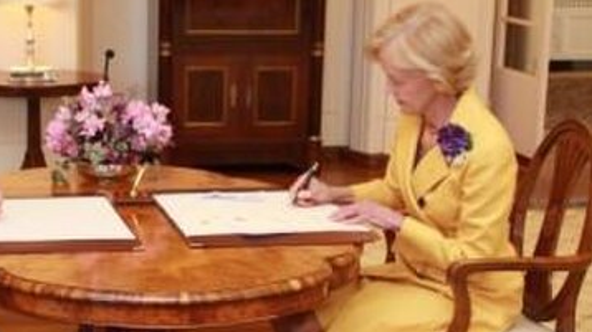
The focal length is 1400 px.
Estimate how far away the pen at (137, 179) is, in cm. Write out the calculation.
Opposite edges: (144, 164), (130, 197)
Actual size across the view ≈ 9.3 cm
Apparent size = √((144 - 130)² + (197 - 164)²) = 36 px
Distance from the camera = focal length · actual size / apparent size = 1400 · 9.3 / 36 = 361.7 cm
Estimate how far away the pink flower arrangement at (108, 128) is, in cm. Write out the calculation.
Opposite edges: (46, 124), (174, 135)
Actual size across the view ≈ 32.4 cm
Apparent size = √((174 - 46)² + (135 - 124)²) = 128 px
Distance from the camera = focal length · actual size / apparent size = 1400 · 32.4 / 128 = 354.4 cm
